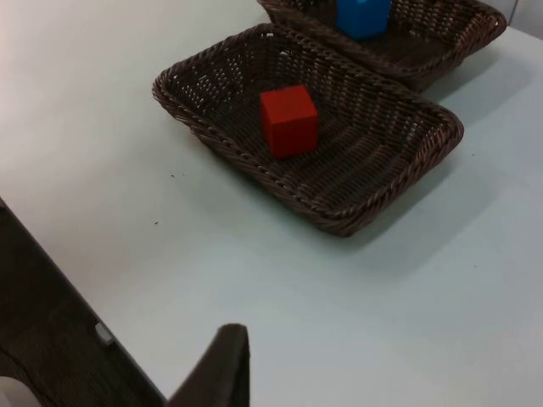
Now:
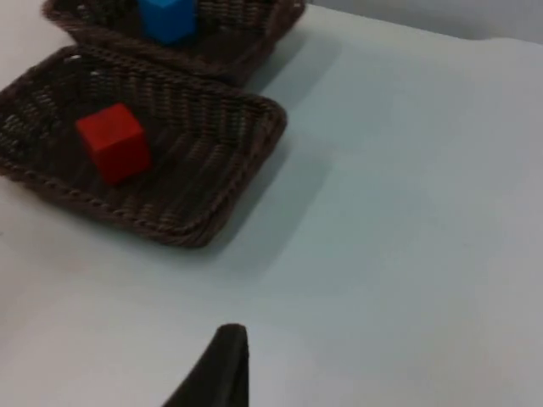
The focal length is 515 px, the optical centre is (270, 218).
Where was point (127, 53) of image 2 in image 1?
[318, 40]
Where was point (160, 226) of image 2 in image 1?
[313, 206]
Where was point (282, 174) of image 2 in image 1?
[439, 187]
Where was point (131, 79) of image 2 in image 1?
[316, 65]
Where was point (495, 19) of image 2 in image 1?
out of view
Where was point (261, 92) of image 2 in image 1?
[440, 102]
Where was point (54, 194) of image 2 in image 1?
[227, 154]
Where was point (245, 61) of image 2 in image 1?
[432, 69]
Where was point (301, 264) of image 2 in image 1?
[438, 281]
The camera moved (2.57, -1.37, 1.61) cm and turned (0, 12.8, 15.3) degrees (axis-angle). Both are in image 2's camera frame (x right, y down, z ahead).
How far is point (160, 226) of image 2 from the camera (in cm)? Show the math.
Same point in image 1: (313, 206)
Lens distortion: small
Corrected for the turn = (313, 206) rotated by (0, -12.8, -15.3) degrees = (194, 210)
Disparity in x = 194 - 160 = 34 px
Pixels from centre = 194 - 270 = -76 px
Depth = (focal length * move right - pixels from centre * move ahead) / disparity = (515 * 2.57 - (-76) * 1.61) / 34 = (1323.55 - (-122.36)) / 34 = 1445.91 / 34 = 42.5 cm
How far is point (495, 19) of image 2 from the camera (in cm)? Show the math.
Same point in image 1: out of view, so can't triangulate
Depth by eye ~ 69.6 cm
